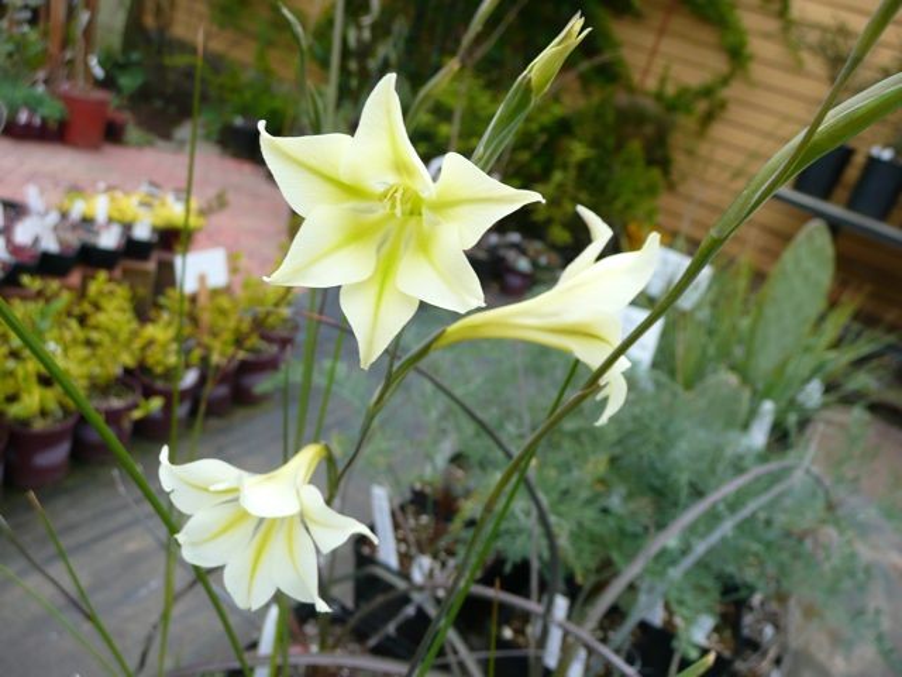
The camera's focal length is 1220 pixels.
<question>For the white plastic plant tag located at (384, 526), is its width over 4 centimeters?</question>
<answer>No</answer>
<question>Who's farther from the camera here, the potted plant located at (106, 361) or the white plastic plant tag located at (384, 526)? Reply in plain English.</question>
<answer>The potted plant sits farther back.</answer>
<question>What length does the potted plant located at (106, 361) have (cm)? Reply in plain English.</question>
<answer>About 22 centimeters.</answer>
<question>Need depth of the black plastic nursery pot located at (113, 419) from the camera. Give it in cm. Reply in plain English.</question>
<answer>Somewhere near 140 centimeters.</answer>
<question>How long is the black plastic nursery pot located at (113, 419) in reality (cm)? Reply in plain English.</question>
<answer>Somewhere around 11 centimeters.</answer>
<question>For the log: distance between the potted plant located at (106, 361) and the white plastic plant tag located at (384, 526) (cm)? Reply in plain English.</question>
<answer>approx 45 centimeters</answer>
